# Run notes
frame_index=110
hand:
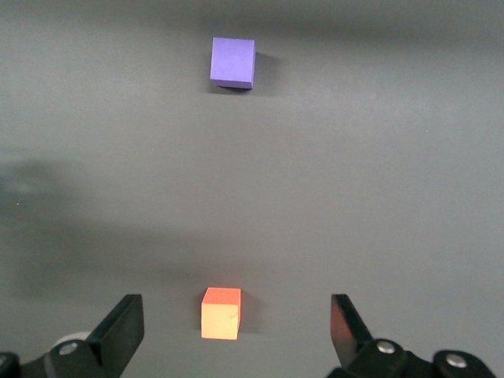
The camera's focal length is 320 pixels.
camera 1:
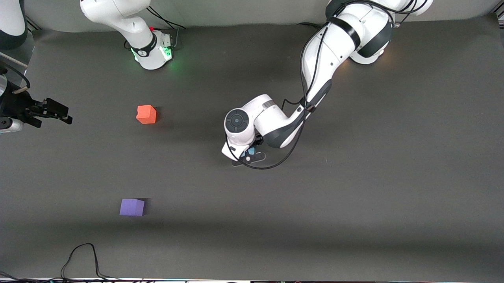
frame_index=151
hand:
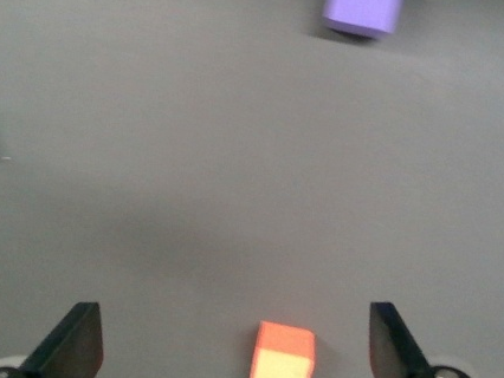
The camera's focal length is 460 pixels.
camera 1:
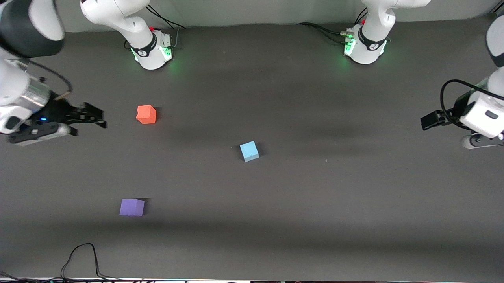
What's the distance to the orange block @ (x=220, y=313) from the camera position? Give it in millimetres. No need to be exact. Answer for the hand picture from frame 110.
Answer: 525
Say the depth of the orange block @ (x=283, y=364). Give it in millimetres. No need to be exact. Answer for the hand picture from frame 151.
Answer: 512
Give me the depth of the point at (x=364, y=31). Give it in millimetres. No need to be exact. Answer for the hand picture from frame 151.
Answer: 459
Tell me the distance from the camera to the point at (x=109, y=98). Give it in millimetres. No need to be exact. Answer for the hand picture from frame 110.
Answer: 547
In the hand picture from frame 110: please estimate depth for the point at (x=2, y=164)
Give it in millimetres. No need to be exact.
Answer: 568
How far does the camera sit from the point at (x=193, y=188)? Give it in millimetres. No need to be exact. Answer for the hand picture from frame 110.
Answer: 560
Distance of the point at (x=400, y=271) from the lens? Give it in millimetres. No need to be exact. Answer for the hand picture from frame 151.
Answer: 538
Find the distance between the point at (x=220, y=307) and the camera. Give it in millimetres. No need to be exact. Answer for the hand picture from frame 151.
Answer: 571
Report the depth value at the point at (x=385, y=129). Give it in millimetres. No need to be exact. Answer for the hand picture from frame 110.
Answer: 536
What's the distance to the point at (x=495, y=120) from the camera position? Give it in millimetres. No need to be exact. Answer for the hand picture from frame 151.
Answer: 496
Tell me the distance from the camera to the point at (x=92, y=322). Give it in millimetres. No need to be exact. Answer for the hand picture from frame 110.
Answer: 599
